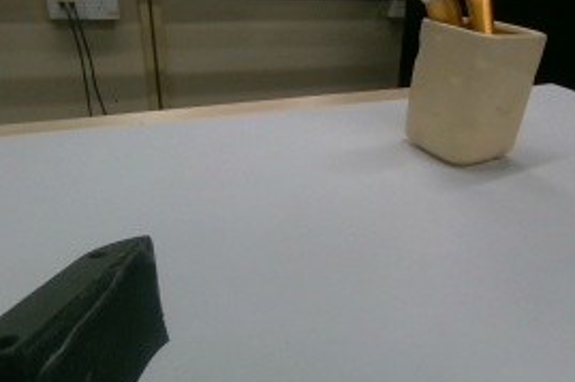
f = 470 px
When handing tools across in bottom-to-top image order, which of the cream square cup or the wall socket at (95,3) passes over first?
the cream square cup

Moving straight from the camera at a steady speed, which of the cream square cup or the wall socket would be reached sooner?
the cream square cup

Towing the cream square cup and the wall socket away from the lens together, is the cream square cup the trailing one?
yes

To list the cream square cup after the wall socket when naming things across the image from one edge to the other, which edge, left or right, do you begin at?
left

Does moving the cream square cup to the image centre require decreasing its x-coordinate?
yes

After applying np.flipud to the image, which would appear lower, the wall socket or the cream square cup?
the wall socket

